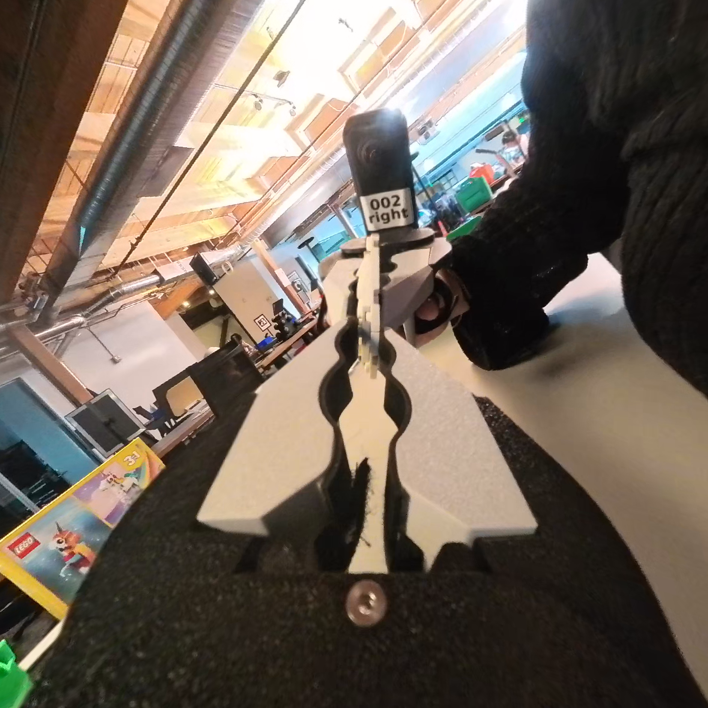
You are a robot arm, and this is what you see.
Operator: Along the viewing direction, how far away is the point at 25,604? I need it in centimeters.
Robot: 204.9 centimeters
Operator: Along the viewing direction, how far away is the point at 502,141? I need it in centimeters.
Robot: 477.3 centimeters
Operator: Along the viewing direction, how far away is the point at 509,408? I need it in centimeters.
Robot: 27.9 centimeters
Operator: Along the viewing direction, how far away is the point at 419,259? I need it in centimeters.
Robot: 21.6 centimeters
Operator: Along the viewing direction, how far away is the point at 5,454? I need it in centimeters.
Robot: 495.5 centimeters
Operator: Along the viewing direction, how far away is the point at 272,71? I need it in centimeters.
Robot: 376.9 centimeters
